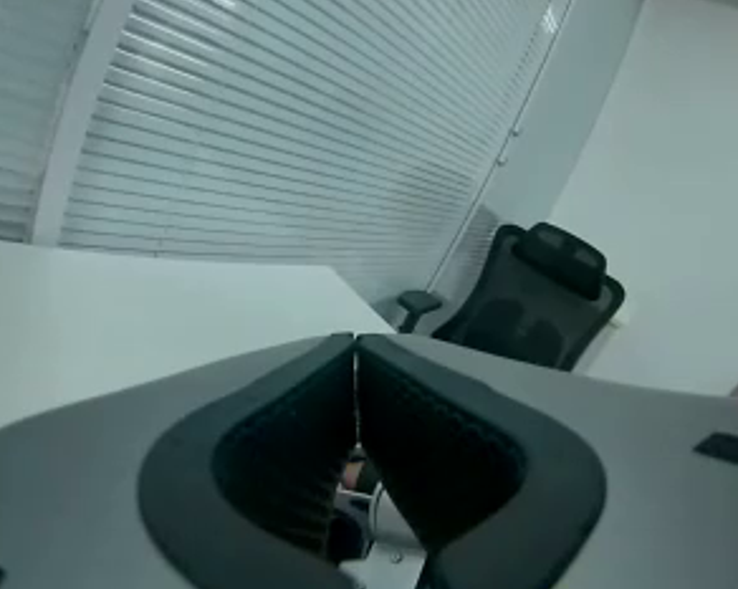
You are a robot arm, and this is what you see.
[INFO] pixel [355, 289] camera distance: 0.937m
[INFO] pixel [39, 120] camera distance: 0.287m
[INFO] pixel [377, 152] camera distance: 0.682m
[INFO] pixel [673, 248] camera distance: 1.637m
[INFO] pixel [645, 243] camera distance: 1.689m
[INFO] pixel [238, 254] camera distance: 0.604m
